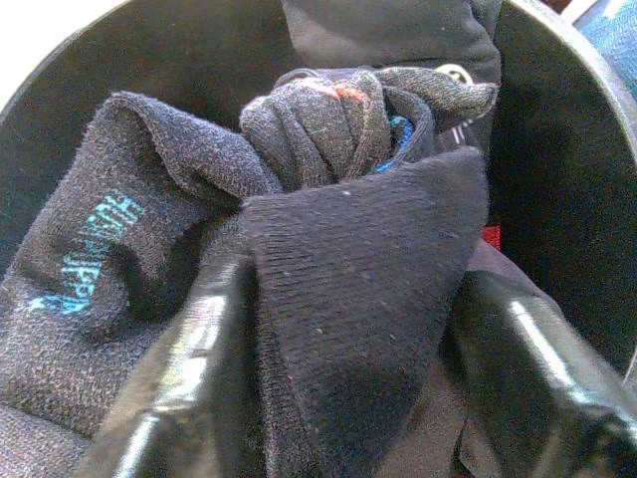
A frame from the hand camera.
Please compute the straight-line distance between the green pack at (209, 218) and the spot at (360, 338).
I can't tell, because I don't see any green pack.
Using depth, how far is the spot at (26, 349) from the spot at (98, 372)?
About 0.6 inches.
Where in the image can you see a dark sock?
(358, 300)
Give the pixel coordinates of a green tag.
I can't see the green tag here.
What's the camera depth reading for the spot at (106, 184)?
About 3.9 inches from the camera.
